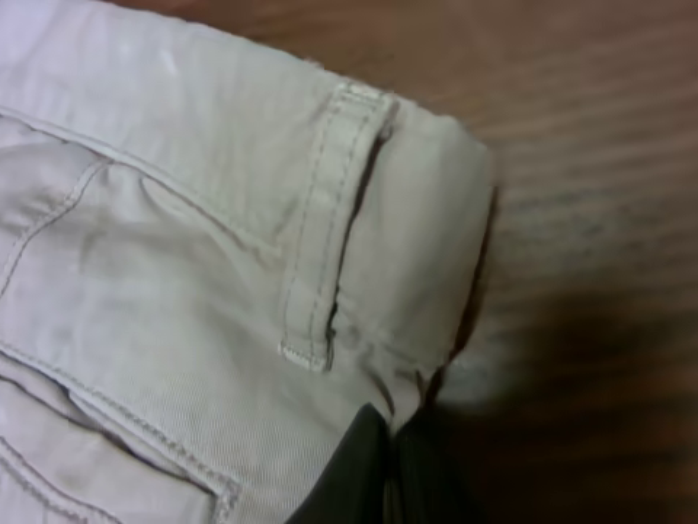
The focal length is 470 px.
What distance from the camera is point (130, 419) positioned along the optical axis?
12.6 centimetres

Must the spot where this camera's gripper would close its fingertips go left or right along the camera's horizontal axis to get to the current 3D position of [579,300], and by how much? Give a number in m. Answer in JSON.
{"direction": "right", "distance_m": 0.038}

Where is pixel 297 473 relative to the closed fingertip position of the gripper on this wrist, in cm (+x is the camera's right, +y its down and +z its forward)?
(-2.0, 1.4, 1.4)

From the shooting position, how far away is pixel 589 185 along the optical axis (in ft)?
0.306

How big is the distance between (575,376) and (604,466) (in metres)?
0.018

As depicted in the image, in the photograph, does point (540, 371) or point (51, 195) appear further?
point (51, 195)

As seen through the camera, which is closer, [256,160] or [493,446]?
[493,446]

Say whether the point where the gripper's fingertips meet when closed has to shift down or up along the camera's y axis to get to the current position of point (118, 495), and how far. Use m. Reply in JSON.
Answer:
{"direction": "down", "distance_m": 0.025}

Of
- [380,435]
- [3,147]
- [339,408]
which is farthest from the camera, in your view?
[3,147]

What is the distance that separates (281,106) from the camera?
0.392ft

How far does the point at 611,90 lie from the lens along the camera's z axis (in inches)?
3.70

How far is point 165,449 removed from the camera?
121mm

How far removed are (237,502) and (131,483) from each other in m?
0.031

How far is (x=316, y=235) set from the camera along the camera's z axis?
0.361 ft

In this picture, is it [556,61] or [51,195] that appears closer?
[556,61]

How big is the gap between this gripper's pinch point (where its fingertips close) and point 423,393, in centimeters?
1.1

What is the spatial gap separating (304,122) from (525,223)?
5.7 centimetres

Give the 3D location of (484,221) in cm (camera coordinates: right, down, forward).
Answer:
(2.9, -0.9, 9.9)

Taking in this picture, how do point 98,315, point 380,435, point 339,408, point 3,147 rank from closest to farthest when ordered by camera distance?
point 380,435, point 339,408, point 98,315, point 3,147

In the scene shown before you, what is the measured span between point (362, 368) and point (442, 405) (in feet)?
0.064

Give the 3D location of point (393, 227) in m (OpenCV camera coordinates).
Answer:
(0.010, -0.008, 0.105)

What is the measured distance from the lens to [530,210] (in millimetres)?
97

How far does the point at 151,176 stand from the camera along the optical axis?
0.133m

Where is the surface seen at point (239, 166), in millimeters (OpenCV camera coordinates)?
(-27, -24, 121)

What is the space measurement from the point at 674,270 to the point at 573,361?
0.086ft

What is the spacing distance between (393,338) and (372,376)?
0.010m

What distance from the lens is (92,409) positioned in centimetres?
13.0
